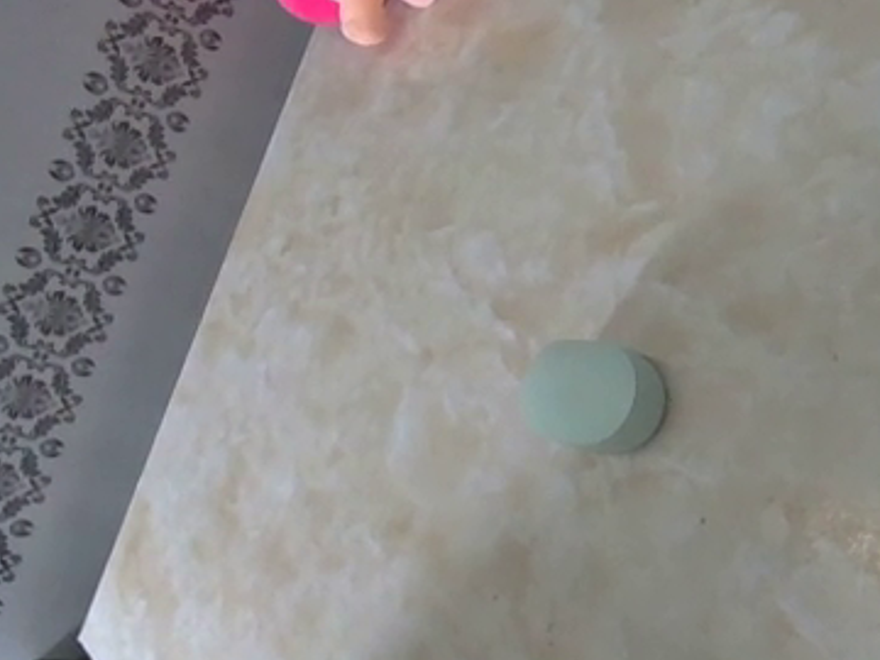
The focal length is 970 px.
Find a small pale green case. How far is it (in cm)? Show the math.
Location: (595, 397)
Edges: (587, 447), (604, 343)
Size in the image = √((604 − 587)² + (447 − 343)²) = 105 px
Actual size ≈ 4.0 cm
Depth = focal length × actual size ÷ size in the image = 970 × 4.0 ÷ 105 = 37.0 cm
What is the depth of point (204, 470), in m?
0.592
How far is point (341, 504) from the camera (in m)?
0.491
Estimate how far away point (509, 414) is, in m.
0.425
